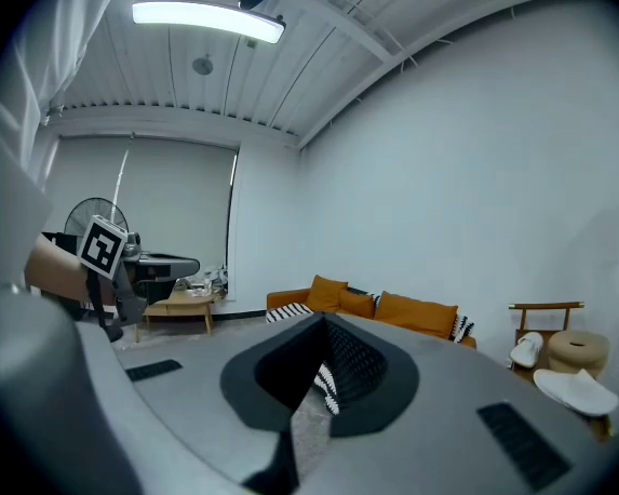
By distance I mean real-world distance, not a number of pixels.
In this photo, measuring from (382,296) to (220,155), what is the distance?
3001mm

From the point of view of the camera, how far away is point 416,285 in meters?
1.022

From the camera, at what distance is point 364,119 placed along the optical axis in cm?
144.7

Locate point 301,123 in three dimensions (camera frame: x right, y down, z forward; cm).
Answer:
(-16.8, -207.7, 231.9)

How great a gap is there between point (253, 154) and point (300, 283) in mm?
2255

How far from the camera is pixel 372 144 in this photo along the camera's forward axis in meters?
1.378

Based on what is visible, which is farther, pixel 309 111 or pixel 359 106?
pixel 309 111

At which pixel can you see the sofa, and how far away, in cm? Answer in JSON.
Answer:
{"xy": [409, 312], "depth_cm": 88.3}

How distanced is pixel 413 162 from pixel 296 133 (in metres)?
2.407

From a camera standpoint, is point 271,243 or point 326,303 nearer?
point 326,303

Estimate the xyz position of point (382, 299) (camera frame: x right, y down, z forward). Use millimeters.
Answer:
(542, 401, 1124)

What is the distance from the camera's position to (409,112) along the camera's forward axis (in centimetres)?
98.1

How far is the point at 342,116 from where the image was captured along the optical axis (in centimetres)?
177.2

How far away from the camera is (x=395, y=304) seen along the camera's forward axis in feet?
3.294

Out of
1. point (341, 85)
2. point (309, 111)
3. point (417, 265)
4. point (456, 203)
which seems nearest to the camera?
point (456, 203)

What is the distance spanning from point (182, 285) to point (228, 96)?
8.647ft

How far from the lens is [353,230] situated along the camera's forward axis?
1.599m

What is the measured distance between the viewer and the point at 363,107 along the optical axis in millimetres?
1450
